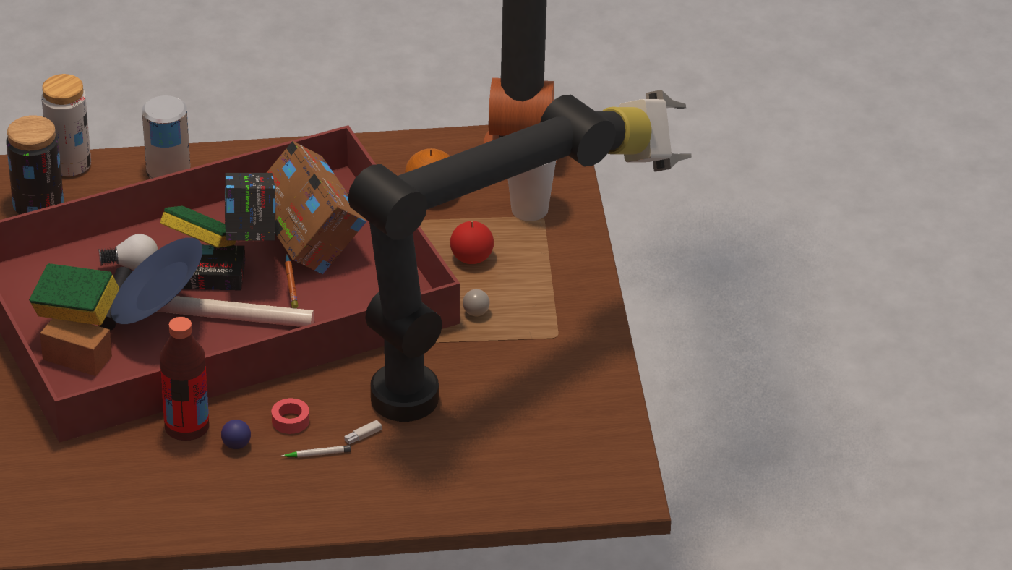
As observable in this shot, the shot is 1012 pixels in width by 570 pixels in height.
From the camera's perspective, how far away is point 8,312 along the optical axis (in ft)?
15.693

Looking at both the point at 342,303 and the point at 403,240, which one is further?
the point at 342,303

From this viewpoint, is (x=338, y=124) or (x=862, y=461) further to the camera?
(x=338, y=124)

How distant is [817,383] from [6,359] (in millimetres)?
1793

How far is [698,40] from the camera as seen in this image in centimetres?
688.6

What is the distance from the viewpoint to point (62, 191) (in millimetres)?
5066

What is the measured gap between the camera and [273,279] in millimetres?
4955

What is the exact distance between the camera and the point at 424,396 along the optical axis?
4.720 meters

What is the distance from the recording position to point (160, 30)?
689.3 centimetres

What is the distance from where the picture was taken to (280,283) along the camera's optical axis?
494.9 centimetres

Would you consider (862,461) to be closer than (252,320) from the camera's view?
No

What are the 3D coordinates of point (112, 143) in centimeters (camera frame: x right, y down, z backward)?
(-75.6, -27.1, -661.1)

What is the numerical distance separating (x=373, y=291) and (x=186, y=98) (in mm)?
1878

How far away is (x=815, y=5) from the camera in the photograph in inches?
274.93

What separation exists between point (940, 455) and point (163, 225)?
160.1 cm

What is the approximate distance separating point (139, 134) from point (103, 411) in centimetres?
200.1

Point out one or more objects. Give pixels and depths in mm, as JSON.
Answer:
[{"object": "bulb", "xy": [129, 252], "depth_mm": 4931}]

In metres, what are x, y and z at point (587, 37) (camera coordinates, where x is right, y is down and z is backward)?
(0.163, -0.496, -6.892)
